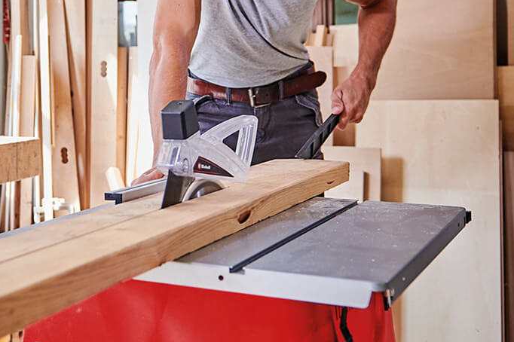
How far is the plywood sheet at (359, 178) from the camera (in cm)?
268.0
